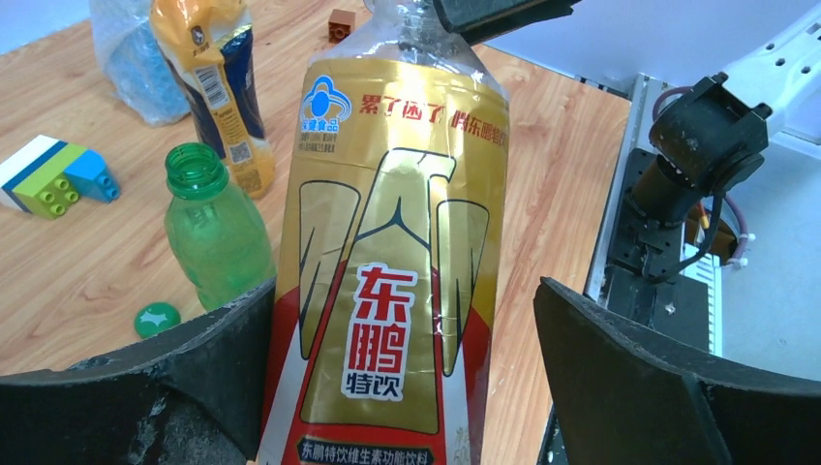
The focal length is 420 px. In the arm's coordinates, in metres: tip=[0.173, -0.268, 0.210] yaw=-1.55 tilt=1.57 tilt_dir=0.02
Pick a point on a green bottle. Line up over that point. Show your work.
Green bottle: at (215, 227)
Going straight down, the gripper lands at: (414, 285)
Offset right in the picture ~ -0.110 m
Offset up in the picture ~ 0.076 m
Picture right, in the arm's axes = (cos(yaw), sin(yaw)) = (cos(-1.55), sin(-1.55)) = (0.021, -1.000)
Picture up, in the arm's axes = (-sin(yaw), cos(yaw)) = (1.000, 0.021)
Move = offset right * picture right + offset up * picture up = -0.110 * (0.021, -1.000) + 0.076 * (1.000, 0.021) = (0.074, 0.112) m
New position = tip + move = (0.173, -0.268) + (0.074, 0.112) = (0.247, -0.156) m
Length of the move = sqrt(0.074**2 + 0.112**2) = 0.134 m
Lined up to begin with (within 0.02 m)? 0.134 >= 0.02, so no
